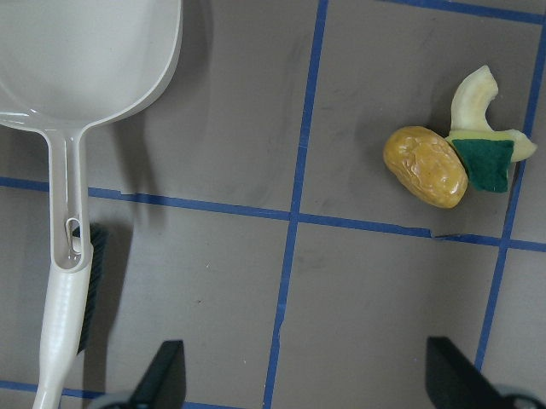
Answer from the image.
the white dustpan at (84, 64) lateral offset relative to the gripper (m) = left: 0.211
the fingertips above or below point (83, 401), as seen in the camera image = above
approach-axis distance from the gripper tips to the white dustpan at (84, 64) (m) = 0.266
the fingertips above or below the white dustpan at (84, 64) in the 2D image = below
